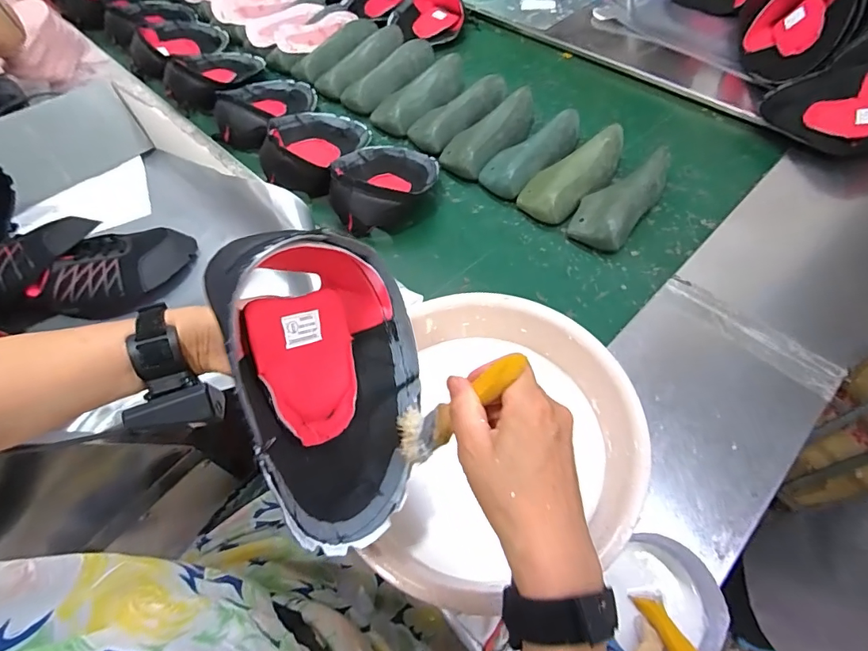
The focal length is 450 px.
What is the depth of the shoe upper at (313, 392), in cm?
36.2
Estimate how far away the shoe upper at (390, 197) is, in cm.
80.3
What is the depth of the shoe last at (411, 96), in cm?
95.7
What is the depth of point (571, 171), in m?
0.773
